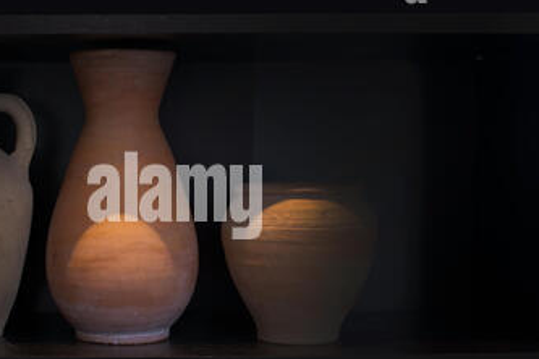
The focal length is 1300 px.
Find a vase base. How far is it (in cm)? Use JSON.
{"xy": [125, 337], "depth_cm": 132.9}
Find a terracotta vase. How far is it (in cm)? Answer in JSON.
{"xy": [125, 248], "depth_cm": 130.8}
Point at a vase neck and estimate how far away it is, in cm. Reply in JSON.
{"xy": [122, 84], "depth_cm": 133.1}
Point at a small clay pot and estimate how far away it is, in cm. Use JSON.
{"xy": [303, 262], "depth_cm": 131.5}
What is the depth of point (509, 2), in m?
1.51
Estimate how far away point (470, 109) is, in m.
1.50
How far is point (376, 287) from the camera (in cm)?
151.0
